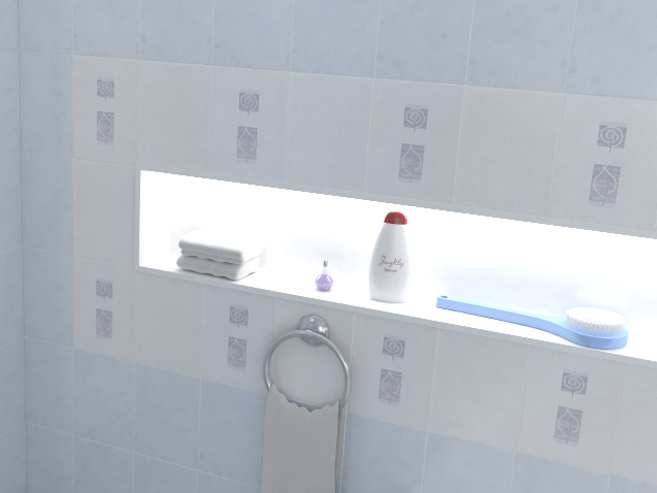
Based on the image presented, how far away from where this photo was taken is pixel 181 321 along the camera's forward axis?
2939 mm

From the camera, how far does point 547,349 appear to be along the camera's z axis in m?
2.53

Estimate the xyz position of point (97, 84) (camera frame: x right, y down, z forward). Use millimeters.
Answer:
(-735, -518, 2875)

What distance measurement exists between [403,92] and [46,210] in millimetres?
1305

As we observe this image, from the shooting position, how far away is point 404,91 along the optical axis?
8.28 ft

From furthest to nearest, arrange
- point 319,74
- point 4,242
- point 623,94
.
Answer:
point 4,242
point 319,74
point 623,94

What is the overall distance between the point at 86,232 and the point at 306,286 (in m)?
0.77

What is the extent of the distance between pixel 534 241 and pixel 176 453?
1.36 meters

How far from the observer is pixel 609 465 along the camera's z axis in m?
2.53

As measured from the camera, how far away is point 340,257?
290 centimetres

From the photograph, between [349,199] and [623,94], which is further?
[349,199]

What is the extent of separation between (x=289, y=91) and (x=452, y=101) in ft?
1.56

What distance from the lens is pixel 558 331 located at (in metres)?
2.57

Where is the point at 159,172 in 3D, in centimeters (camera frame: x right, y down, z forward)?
(-56, -24, 298)

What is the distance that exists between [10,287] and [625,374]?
6.51ft

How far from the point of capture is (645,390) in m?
2.46

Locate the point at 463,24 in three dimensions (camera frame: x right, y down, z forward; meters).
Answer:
(0.35, -0.58, 2.43)

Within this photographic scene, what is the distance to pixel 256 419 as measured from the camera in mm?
2910

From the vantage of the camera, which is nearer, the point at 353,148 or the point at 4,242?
the point at 353,148

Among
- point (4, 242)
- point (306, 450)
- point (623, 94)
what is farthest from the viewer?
point (4, 242)

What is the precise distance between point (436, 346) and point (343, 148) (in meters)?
0.62

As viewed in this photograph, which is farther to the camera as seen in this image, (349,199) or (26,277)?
(26,277)

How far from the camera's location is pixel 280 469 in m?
2.83
